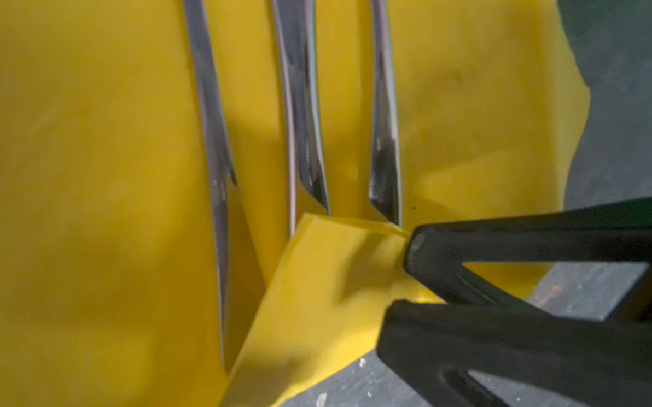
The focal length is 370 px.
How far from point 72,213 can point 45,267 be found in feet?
0.041

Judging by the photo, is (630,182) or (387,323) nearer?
(387,323)

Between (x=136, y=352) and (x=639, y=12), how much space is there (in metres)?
0.230

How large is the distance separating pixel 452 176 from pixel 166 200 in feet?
0.306

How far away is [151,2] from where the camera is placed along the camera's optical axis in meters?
0.083

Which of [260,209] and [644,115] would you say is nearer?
[260,209]

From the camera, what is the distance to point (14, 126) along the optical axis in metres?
0.075

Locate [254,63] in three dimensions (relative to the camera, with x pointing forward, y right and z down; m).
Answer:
(0.095, -0.018, -0.032)

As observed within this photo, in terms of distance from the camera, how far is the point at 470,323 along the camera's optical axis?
0.078m

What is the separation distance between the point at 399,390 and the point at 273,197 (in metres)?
0.091

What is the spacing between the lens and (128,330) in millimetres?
89

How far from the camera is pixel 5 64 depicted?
7.3cm

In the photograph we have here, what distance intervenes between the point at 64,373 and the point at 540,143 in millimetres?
168

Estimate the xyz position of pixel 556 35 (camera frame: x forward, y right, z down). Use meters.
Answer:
(0.140, 0.085, -0.057)

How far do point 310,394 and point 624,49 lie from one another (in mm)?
189

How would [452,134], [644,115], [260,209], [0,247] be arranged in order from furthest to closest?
[644,115] > [452,134] > [260,209] > [0,247]

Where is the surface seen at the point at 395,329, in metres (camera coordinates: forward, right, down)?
(0.086, 0.017, 0.029)

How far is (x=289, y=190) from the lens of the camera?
0.103 meters

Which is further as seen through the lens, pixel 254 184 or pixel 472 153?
pixel 472 153

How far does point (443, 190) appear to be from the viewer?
13.0 centimetres

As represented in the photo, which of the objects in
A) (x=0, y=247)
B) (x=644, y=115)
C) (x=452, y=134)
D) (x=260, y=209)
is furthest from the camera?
(x=644, y=115)

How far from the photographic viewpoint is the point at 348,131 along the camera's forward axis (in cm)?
10.8

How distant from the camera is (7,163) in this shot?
7.5 cm
